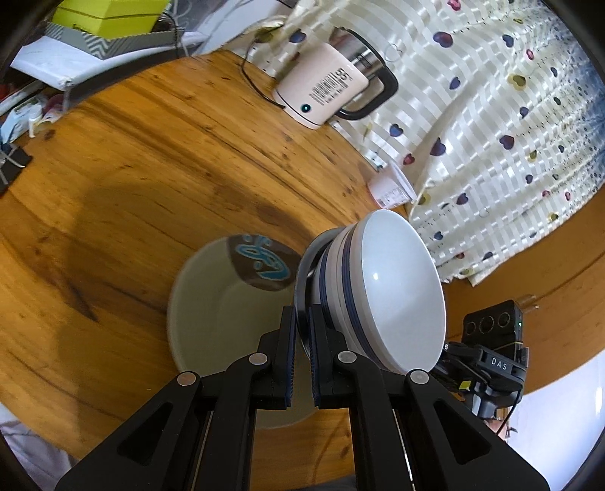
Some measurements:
- larger camera distance the spot at pixel <357, 270> or the spot at pixel <346, 361>: the spot at pixel <357, 270>
- front-most of the spot at pixel <414, 145>, the spot at pixel <254, 66>: the spot at pixel <254, 66>
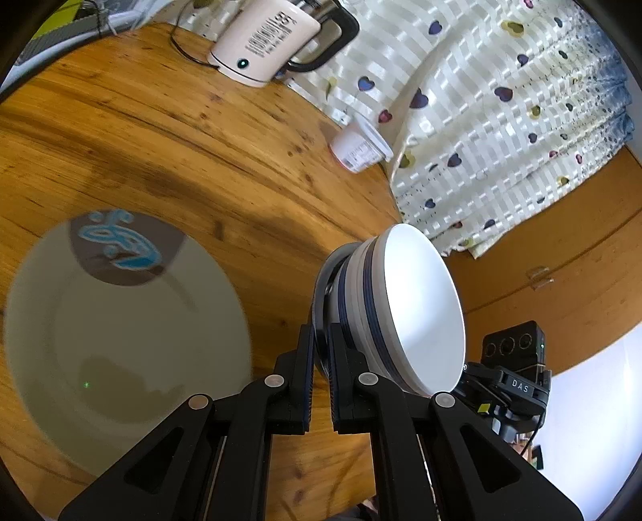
- larger camera distance the spot at pixel <353, 177> or the spot at pixel <183, 94>: the spot at pixel <353, 177>
- front-most of the spot at pixel <500, 232>, the spot at pixel <235, 276>: the spot at pixel <235, 276>
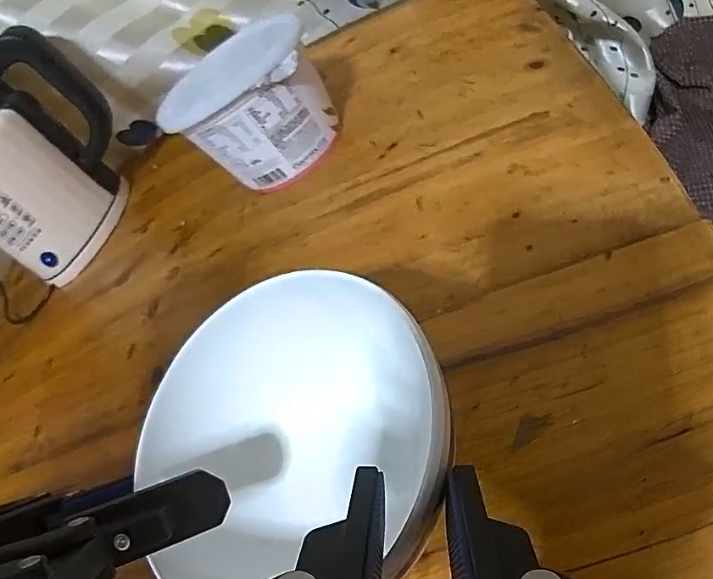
- larger camera distance the spot at pixel <435, 493> or the spot at pixel <386, 309>: the spot at pixel <386, 309>
- front-most of the spot at pixel <468, 102>, the spot at pixel <253, 574>: the spot at pixel <253, 574>
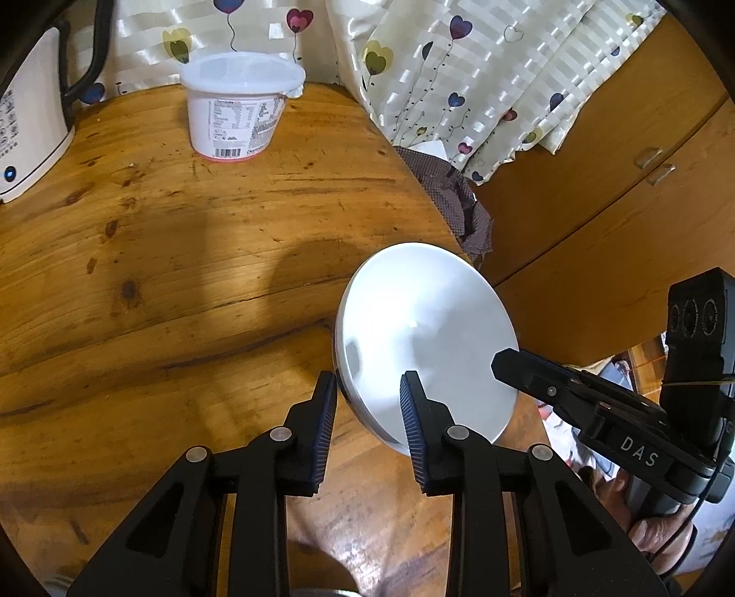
- larger camera distance the spot at pixel <429, 163> or the spot at pixel <139, 361>: the spot at pixel <429, 163>
- front-most of the spot at pixel <440, 93>, the spot at pixel <214, 447>: the spot at pixel <214, 447>
